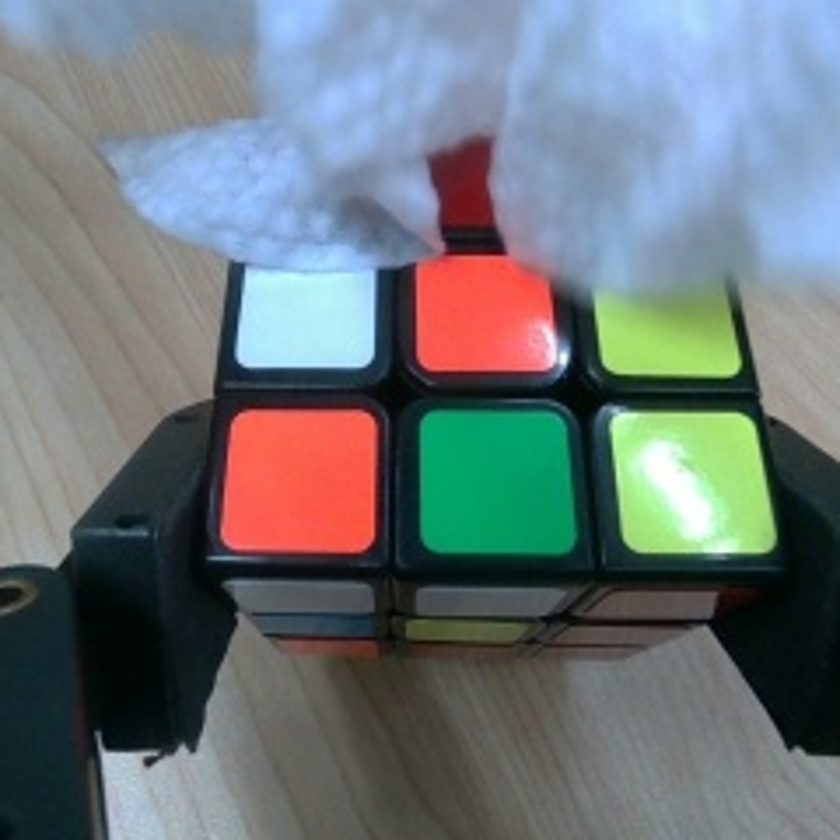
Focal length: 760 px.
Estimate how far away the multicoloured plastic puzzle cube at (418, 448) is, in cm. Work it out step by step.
Actual size ≈ 4.9 cm
Edges: (215, 448), (764, 448)
Size in the image = 764 − 215 = 549 px
Distance = focal length × actual size ÷ size in the image = 760 × 4.9 ÷ 549 = 6.8 cm
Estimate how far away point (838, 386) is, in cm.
16.7
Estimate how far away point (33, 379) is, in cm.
15.8
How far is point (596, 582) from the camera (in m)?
0.06
